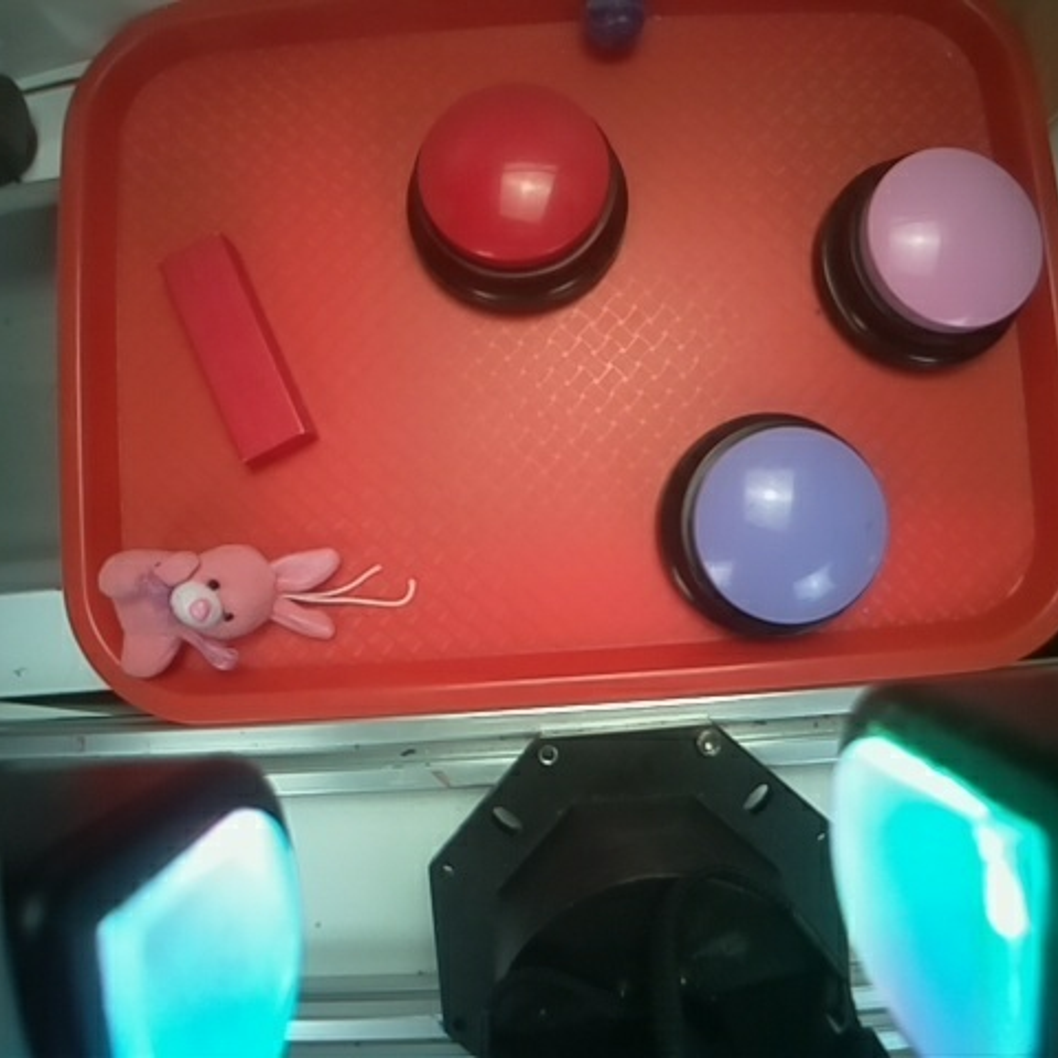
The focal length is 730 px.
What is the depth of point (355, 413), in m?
0.288
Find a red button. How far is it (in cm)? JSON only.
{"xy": [519, 192], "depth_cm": 26.2}
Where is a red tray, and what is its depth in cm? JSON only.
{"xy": [567, 662], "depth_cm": 28.2}
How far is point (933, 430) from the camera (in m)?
0.297
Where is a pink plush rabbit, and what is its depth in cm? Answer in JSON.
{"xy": [203, 600], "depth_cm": 25.5}
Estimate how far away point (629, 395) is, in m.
0.293
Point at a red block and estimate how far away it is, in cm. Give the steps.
Location: (234, 351)
Opposite edges: (198, 365), (269, 335)
Size in the image = sqrt((269 - 198)**2 + (365 - 335)**2) = 77 px
True size ~ 3.0 cm
Depth = focal length * true size / size in the image = 730 * 3.0 / 77 = 28.4 cm
